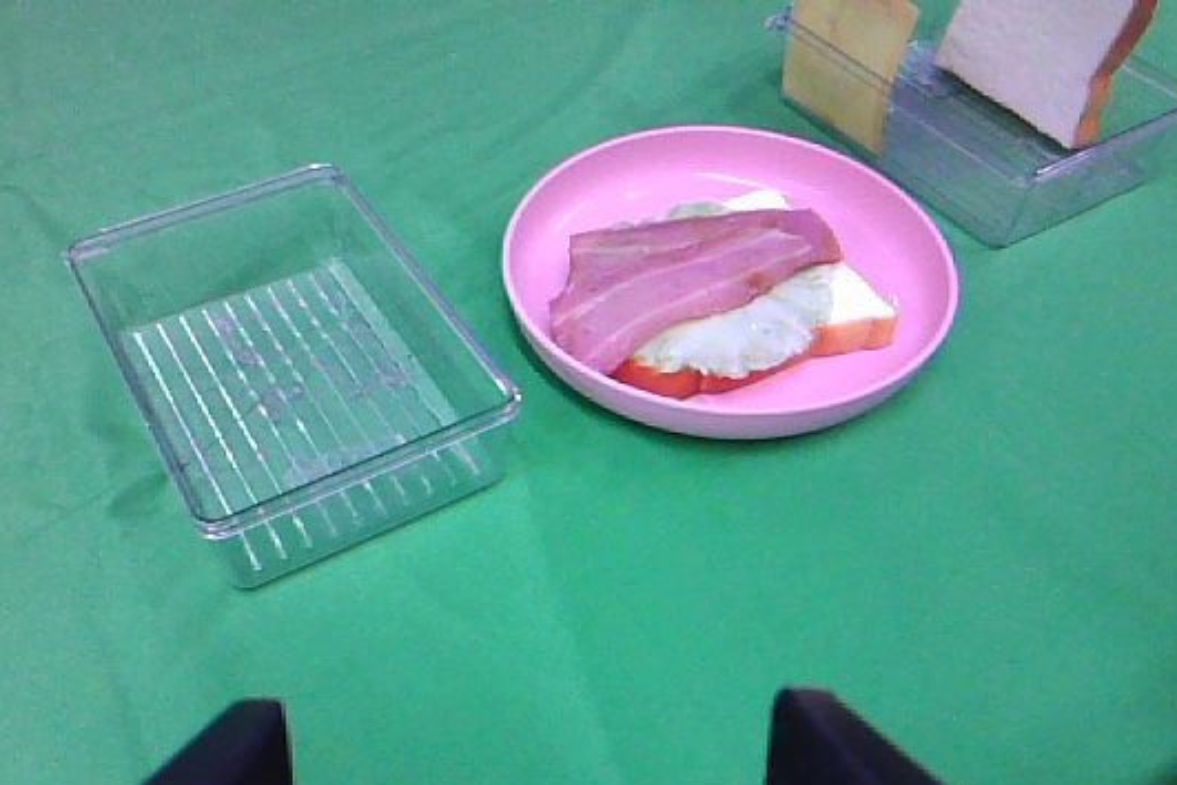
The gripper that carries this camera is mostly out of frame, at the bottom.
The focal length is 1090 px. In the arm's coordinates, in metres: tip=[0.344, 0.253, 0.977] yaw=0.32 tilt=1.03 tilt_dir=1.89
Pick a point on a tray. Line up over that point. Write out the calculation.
Tray: at (295, 358)
Going straight down, the gripper lands: below the image
Error right in the image ~ -0.101 m
Error up in the image ~ 0.315 m
Image right, in the arm's axes = (cos(yaw), sin(yaw)) = (cos(0.32), sin(0.32)) = (0.949, 0.315)
Image up, in the arm's axes = (-sin(yaw), cos(yaw)) = (-0.315, 0.949)
Move = error right * image right + error up * image up = -0.101 * (0.949, 0.315) + 0.315 * (-0.315, 0.949) = (-0.195, 0.267) m
Goal = tip + move = (0.344, 0.253) + (-0.195, 0.267) = (0.149, 0.520) m
Distance to move = sqrt((-0.195)**2 + 0.267**2) = 0.331 m
Lined up before the move (within 0.02 m)? 0.331 >= 0.02, so no
